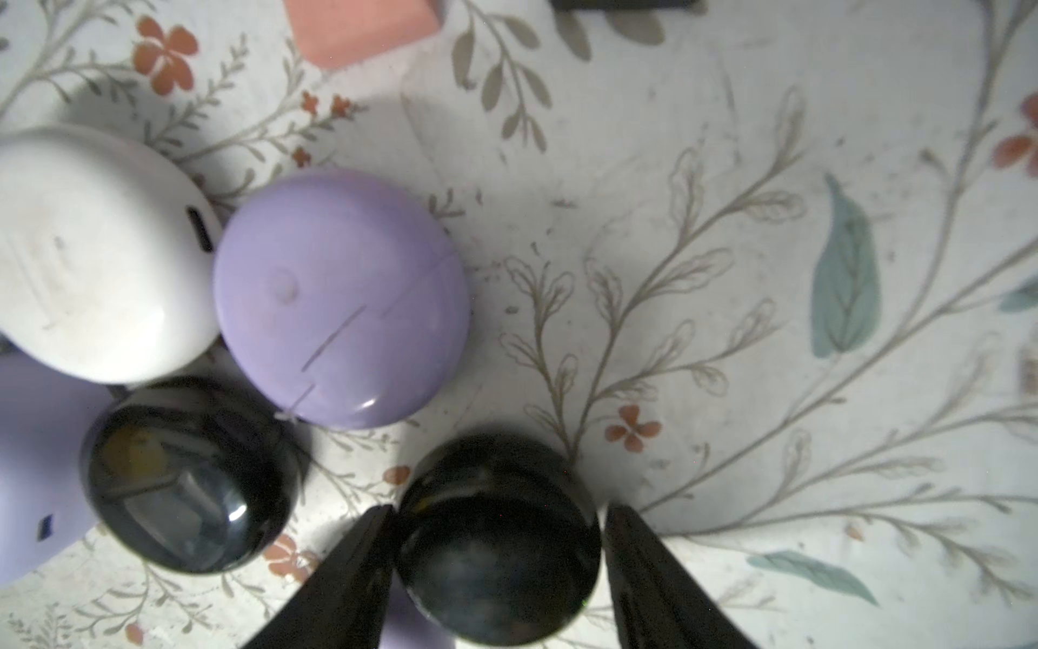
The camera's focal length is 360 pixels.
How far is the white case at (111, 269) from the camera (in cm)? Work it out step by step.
Actual size ≈ 4.8 cm
Edge pixels: (111, 134), (111, 384)
Apparent size = 384 - 134 = 250 px
Depth = focal length × actual size / apparent size = 360 × 4.8 / 250 = 6.9 cm
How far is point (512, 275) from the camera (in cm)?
8.0
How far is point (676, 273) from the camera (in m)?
0.076
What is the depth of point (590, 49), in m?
0.067
